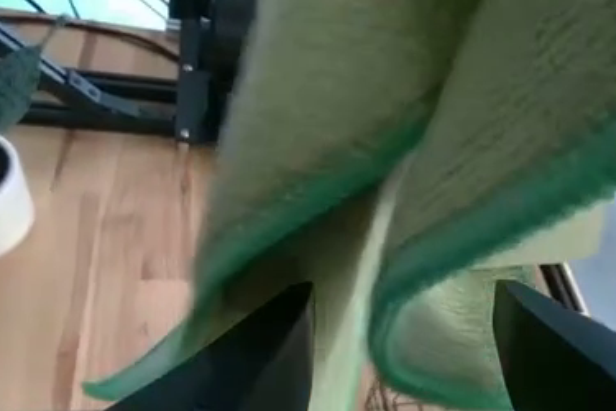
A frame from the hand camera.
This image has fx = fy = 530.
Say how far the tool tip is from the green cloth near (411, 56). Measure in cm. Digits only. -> 5.0
